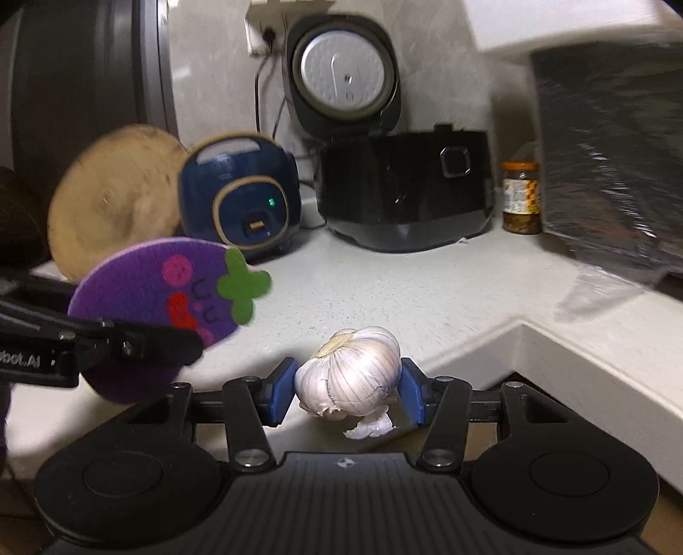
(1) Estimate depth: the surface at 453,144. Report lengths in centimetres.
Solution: Around 38.7 centimetres
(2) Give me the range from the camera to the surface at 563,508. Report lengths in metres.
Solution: Around 0.034 metres
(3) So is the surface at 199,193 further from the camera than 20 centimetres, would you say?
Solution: Yep
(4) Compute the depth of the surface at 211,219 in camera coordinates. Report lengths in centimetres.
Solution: Around 44.8 centimetres
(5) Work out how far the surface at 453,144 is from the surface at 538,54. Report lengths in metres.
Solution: Around 0.181 metres
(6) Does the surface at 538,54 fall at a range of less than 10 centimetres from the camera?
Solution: Nope
